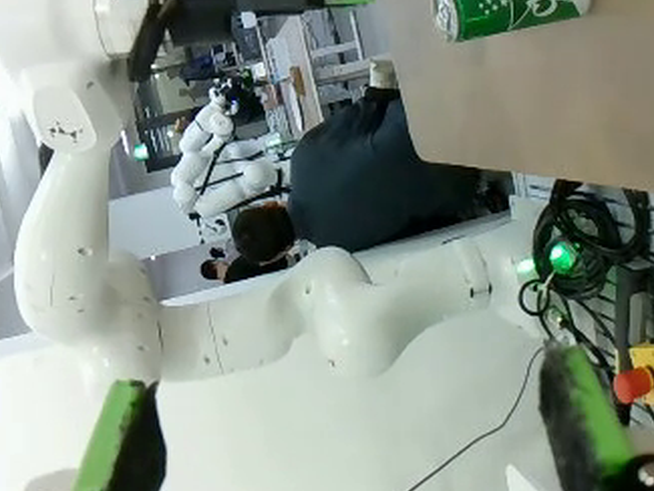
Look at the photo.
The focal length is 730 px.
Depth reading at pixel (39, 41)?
53.9 centimeters.

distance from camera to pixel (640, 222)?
83.5 centimeters.

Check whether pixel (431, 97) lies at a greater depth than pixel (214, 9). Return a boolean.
True

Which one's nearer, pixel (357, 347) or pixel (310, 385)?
Pixel (357, 347).

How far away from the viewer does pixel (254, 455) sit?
191.6 centimeters.

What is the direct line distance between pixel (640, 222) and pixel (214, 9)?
58.4 centimeters.

